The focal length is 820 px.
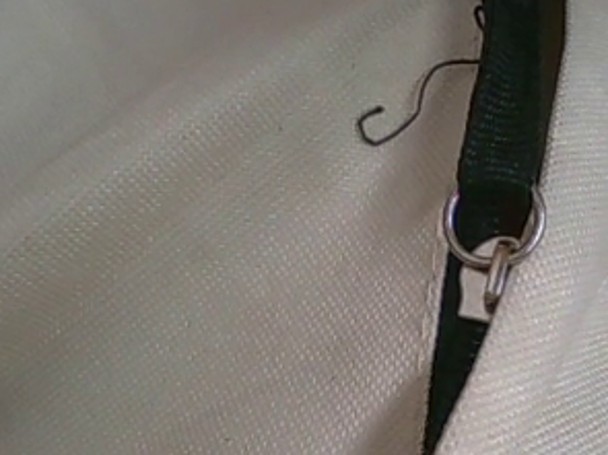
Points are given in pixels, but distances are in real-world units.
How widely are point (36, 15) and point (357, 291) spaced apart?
12.2 cm

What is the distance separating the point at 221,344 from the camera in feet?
0.40

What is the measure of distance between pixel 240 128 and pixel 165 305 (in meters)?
0.03

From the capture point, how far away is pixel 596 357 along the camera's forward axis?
4.54 inches

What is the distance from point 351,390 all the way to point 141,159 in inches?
2.17

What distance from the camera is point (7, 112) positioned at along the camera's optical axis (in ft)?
0.60

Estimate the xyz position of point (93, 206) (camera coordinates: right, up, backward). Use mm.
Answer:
(-33, 3, -137)

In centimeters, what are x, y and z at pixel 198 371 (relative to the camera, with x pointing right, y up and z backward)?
(-1.5, -2.1, -11.9)

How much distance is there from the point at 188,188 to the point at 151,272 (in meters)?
0.02

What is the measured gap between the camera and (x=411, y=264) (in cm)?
11.8

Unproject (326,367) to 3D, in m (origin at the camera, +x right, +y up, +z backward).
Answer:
(0.003, -0.020, -0.113)

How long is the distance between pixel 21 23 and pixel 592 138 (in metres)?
0.14

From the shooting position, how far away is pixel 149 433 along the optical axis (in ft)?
0.38

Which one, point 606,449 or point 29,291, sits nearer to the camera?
point 606,449

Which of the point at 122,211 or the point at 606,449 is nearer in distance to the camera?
the point at 606,449

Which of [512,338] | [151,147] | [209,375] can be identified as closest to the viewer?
[512,338]

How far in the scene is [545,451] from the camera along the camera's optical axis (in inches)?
4.04

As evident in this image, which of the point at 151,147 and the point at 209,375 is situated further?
the point at 151,147

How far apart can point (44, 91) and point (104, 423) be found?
0.09m

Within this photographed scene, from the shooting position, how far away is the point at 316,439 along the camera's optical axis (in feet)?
0.35

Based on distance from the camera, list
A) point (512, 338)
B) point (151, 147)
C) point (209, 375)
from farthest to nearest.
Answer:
1. point (151, 147)
2. point (209, 375)
3. point (512, 338)

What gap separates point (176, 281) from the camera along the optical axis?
0.13 metres

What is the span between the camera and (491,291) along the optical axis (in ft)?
0.33
